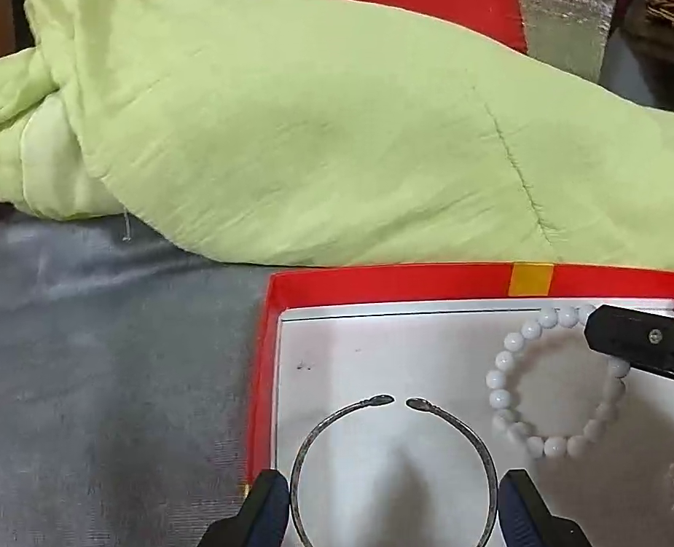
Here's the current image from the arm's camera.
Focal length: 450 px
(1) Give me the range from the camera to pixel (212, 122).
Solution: Around 9.2 in.
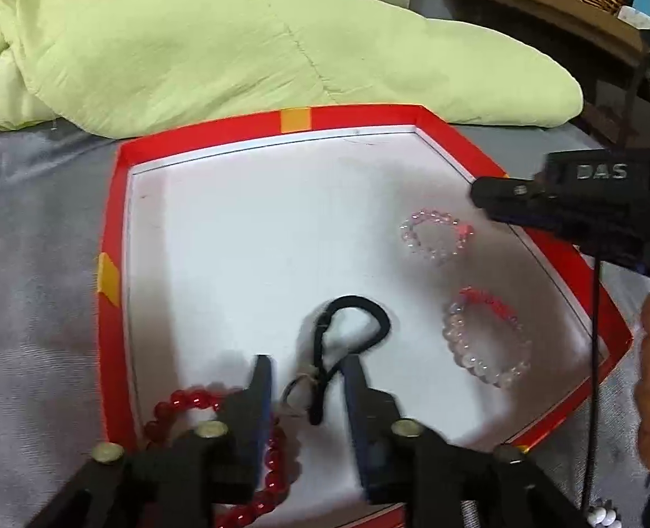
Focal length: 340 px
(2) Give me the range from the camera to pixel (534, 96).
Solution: Around 13.4 in.
